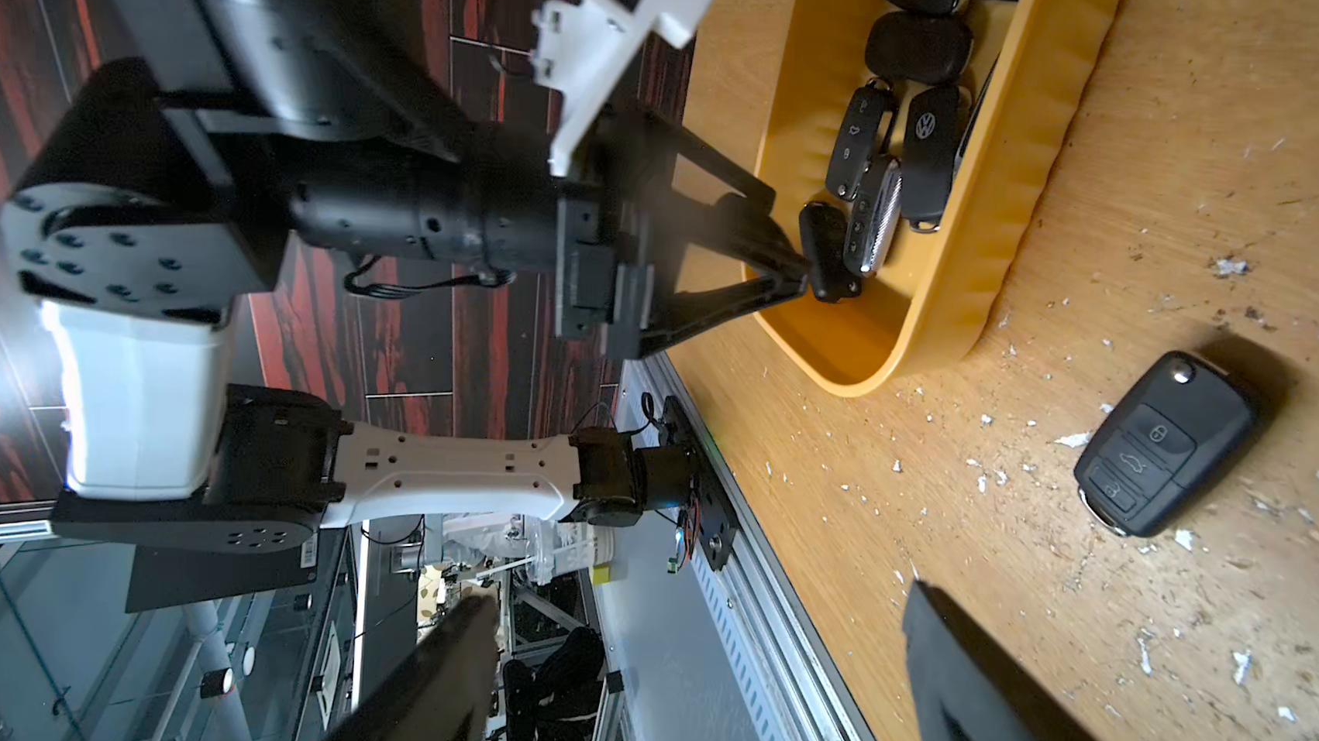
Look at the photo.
Say the black car key at x=1172, y=438 is blown leftward. Does it drift toward the edge or the middle of the image?
The middle.
With x increasing rightward, is the step dx from the image centre to the shallow yellow bin at x=914, y=322 positive?
Yes.
